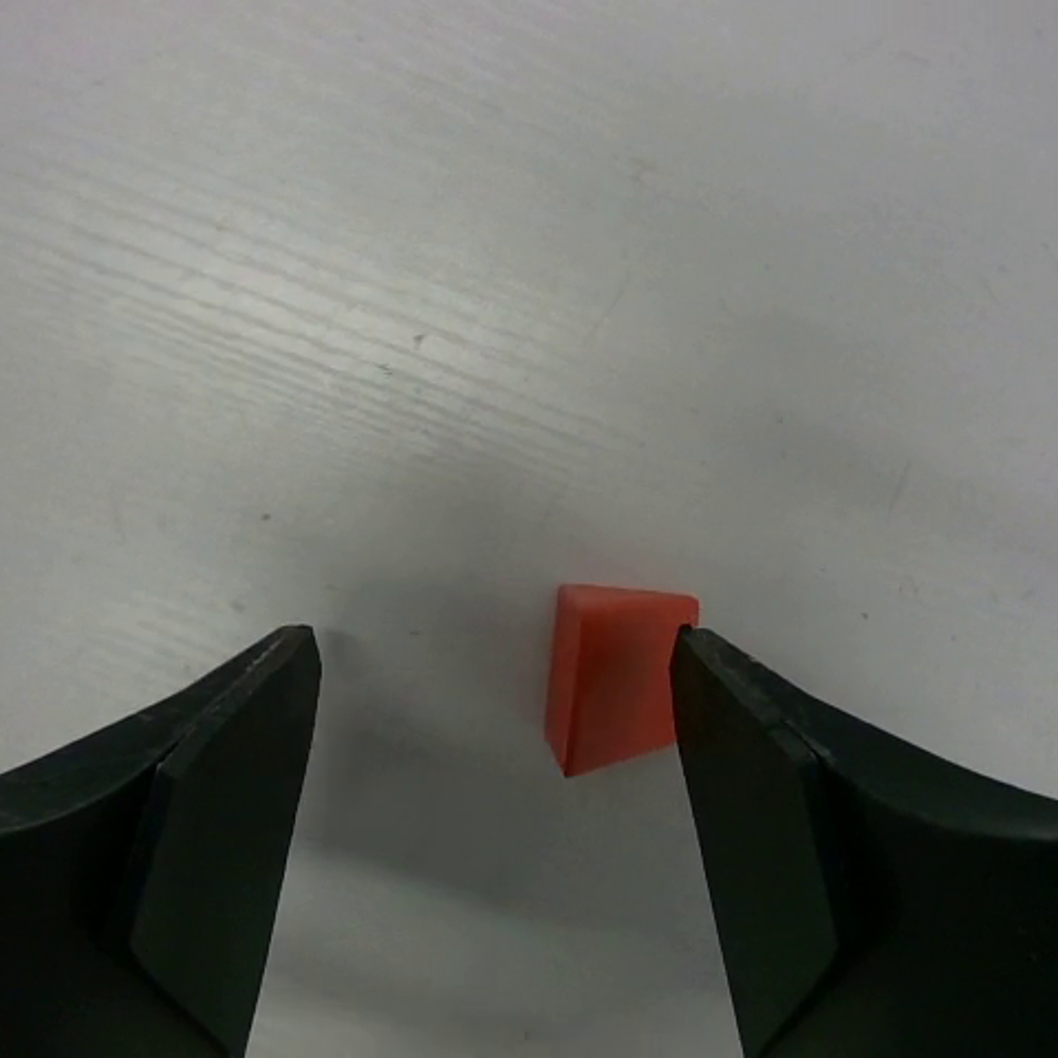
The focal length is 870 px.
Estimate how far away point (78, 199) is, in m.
0.165
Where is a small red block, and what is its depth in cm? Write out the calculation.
Pixel: (620, 673)
Edges: (612, 763), (629, 590)
Size in the image = √((629 - 612)² + (763 - 590)²) = 174 px
Real size ≈ 3.4 cm
Depth = focal length · real size / size in the image = 870 · 3.4 / 174 = 17.0 cm
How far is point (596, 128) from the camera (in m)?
0.171
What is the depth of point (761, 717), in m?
0.099
